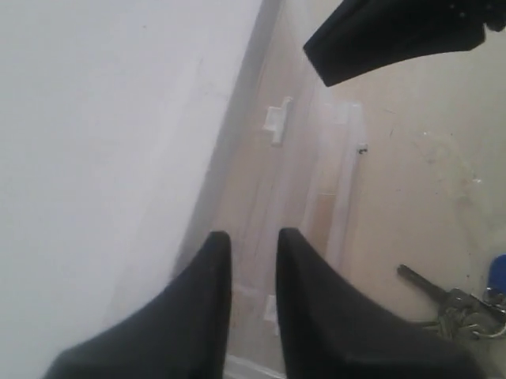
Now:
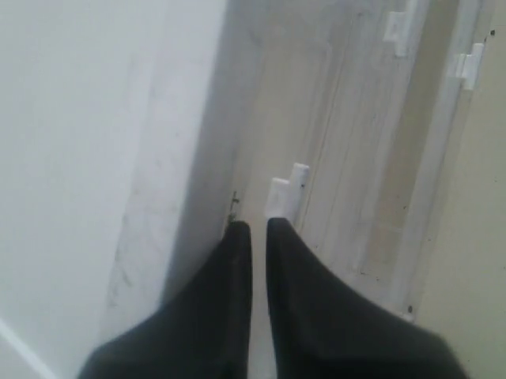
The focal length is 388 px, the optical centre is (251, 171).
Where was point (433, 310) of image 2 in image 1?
out of view
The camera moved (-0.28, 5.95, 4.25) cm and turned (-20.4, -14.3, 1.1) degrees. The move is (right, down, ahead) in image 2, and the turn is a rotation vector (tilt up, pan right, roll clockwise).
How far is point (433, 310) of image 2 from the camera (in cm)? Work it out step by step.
In image 1: out of view, so can't triangulate
Depth: about 26.8 cm
